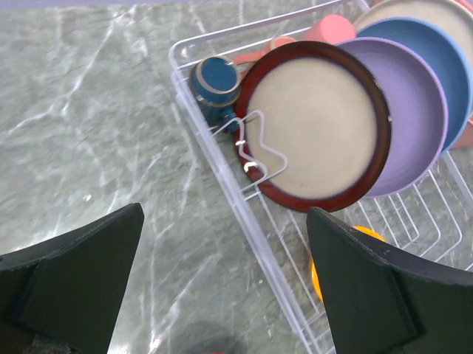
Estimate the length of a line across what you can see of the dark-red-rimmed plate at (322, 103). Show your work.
Physical span ≈ 17.0 cm
Edges: (245, 126), (390, 126)
Apparent span = 390 - 245 = 145 px
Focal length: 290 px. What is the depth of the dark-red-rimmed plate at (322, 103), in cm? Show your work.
Distance = focal length · physical span / apparent span = 290 · 17.0 / 145 = 34.0 cm
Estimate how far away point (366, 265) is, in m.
0.08
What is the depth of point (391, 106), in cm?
32.8
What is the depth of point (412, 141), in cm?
32.7
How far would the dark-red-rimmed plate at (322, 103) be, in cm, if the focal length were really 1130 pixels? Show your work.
Distance = focal length · physical span / apparent span = 1130 · 17.0 / 145 = 132.5 cm
